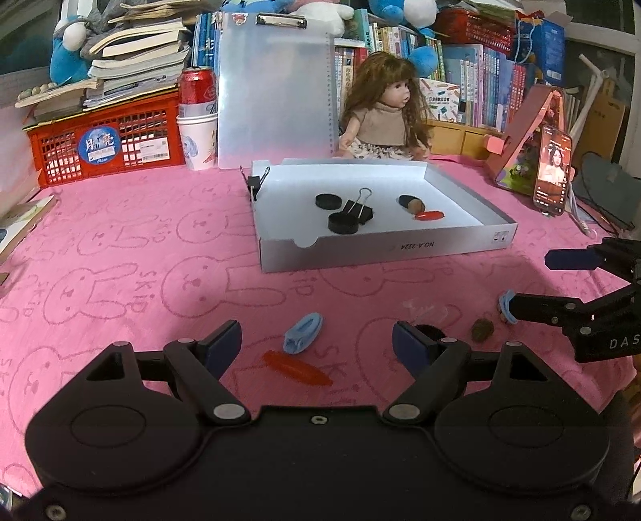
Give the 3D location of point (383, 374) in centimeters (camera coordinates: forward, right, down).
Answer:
(17.9, 4.1, 7.9)

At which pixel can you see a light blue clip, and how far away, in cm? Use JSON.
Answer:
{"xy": [303, 333], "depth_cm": 19.1}

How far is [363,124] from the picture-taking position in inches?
20.78

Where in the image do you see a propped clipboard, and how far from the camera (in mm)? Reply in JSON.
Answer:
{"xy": [277, 92], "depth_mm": 482}

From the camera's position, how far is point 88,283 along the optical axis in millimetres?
222

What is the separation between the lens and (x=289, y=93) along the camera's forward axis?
489 mm

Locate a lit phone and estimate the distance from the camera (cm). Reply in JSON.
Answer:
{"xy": [552, 172], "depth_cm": 41.9}

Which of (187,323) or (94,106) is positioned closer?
(187,323)

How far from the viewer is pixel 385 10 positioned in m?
0.483

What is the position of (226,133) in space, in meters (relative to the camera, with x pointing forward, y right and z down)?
(0.463, -0.156, -0.202)

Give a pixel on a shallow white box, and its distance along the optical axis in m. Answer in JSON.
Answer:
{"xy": [384, 252], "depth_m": 0.271}

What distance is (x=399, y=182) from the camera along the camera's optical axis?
459mm

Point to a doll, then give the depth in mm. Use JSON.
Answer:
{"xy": [384, 108], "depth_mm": 502}

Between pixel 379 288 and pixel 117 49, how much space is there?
583 millimetres

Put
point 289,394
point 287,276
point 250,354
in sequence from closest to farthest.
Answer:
point 289,394, point 250,354, point 287,276

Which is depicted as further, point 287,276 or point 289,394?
point 287,276

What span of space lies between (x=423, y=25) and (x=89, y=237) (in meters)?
0.806

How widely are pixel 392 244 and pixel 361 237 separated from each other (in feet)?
0.109

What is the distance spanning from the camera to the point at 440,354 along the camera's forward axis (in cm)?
9.5

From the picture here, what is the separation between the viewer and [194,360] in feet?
0.265

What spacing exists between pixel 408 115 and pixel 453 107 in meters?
0.187

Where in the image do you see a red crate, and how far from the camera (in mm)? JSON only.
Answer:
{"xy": [107, 144], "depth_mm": 454}

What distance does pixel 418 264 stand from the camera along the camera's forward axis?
0.917 ft
